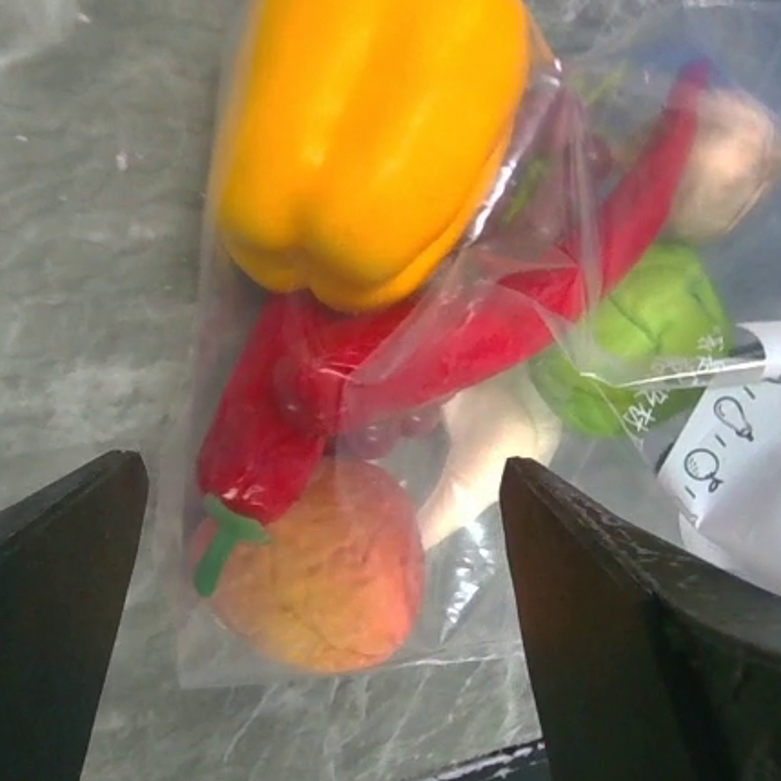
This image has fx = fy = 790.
**If the robot visits the yellow bell pepper at [389, 39] first and then the white label at [780, 469], which way does it travel between them, right or left?**
right

**If this photo were flipped left to right, would the yellow bell pepper at [389, 39] appear to the left or right of the white label at [780, 469]?**
right

